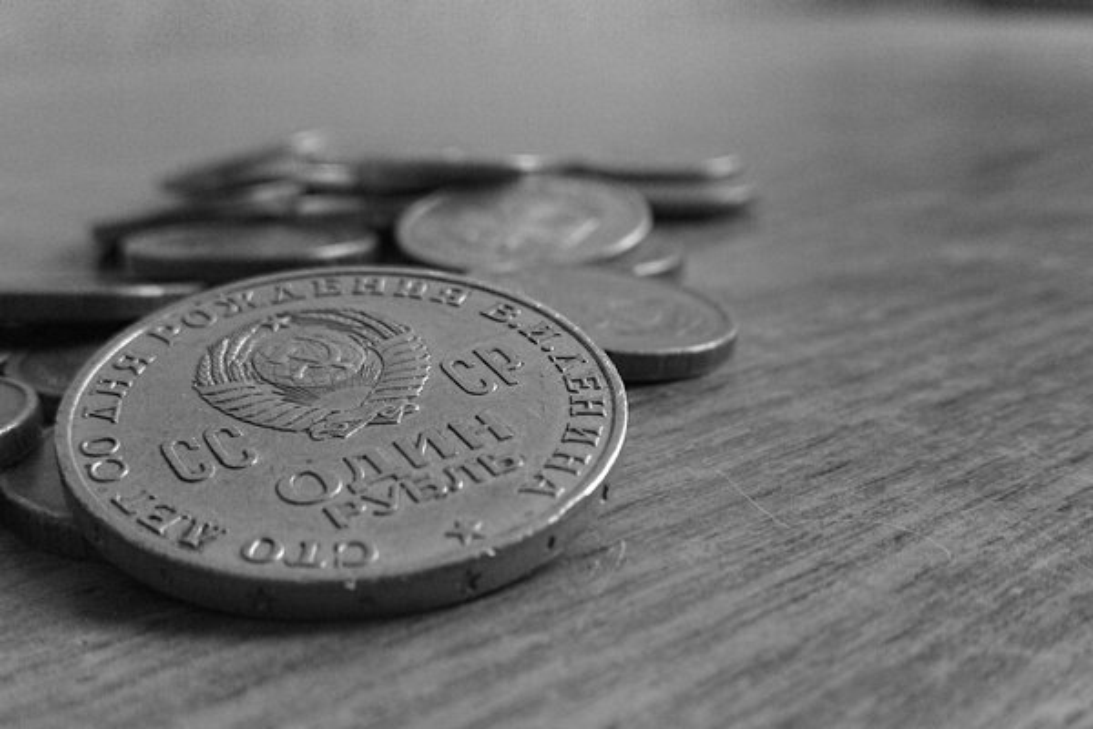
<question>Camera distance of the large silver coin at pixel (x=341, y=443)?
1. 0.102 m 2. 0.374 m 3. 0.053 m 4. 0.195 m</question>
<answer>1. 0.102 m</answer>
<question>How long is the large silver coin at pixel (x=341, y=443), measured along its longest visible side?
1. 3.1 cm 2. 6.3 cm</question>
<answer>1. 3.1 cm</answer>
